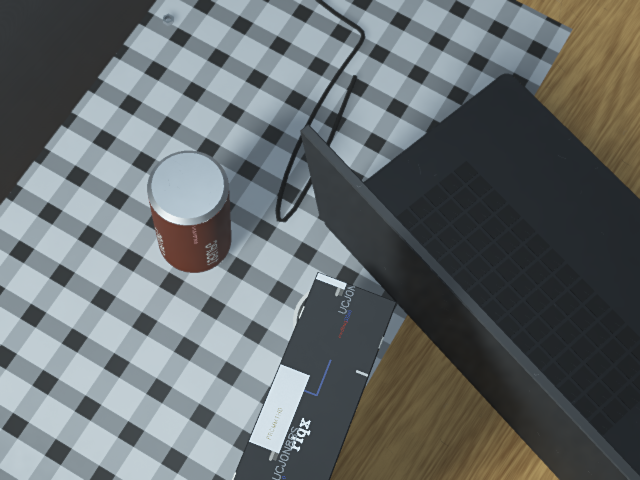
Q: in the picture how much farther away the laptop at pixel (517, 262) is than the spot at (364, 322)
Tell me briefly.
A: 0.314 m.
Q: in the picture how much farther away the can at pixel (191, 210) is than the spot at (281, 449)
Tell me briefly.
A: 0.229 m.
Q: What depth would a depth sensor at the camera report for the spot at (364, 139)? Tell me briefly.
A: I'd estimate 1.063 m.
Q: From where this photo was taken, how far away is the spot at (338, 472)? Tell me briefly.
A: Roughly 0.947 m from the viewpoint.
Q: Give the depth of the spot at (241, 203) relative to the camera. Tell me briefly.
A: Maybe 1.032 m.
